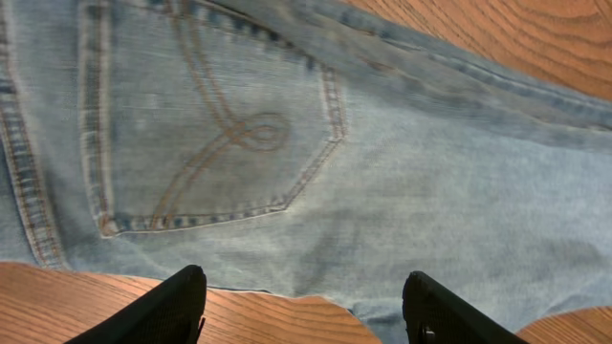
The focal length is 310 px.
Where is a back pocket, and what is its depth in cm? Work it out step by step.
Pixel: (213, 125)
Opposite edges: (81, 118), (341, 111)
Apparent span = √((341 - 81)² + (118 - 111)²) = 260 px
Physical span ≈ 16.6 cm
Distance = focal length × physical span / apparent span = 310 × 16.6 / 260 = 19.8 cm
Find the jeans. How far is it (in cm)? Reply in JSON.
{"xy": [271, 141], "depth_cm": 21.7}
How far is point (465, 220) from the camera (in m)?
0.262
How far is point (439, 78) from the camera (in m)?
0.221
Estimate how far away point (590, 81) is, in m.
0.240
